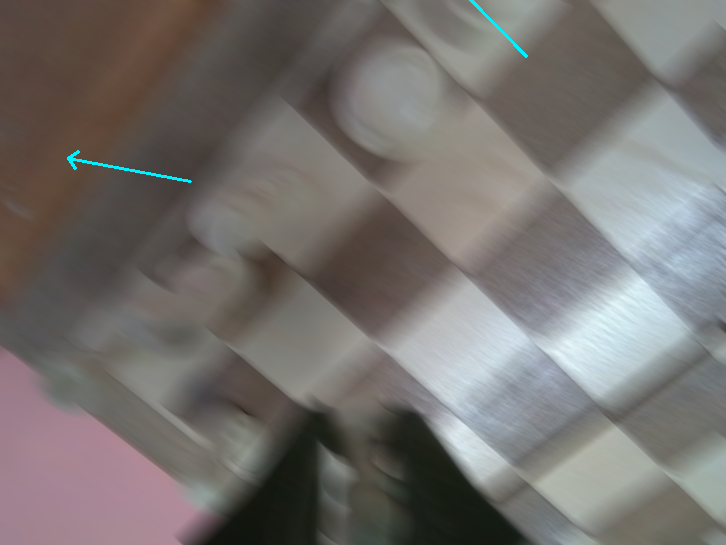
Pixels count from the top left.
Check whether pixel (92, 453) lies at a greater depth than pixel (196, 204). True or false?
true

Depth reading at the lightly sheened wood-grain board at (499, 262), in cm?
11 cm

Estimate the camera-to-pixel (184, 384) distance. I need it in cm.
13 cm

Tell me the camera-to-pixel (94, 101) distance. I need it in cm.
13 cm

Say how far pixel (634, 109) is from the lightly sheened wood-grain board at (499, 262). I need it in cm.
5 cm

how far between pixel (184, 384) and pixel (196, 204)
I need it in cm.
5 cm

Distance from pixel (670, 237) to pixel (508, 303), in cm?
4 cm

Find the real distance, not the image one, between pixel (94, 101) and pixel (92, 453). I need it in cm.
13 cm

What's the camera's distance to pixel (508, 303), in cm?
12 cm

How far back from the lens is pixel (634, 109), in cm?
10 cm

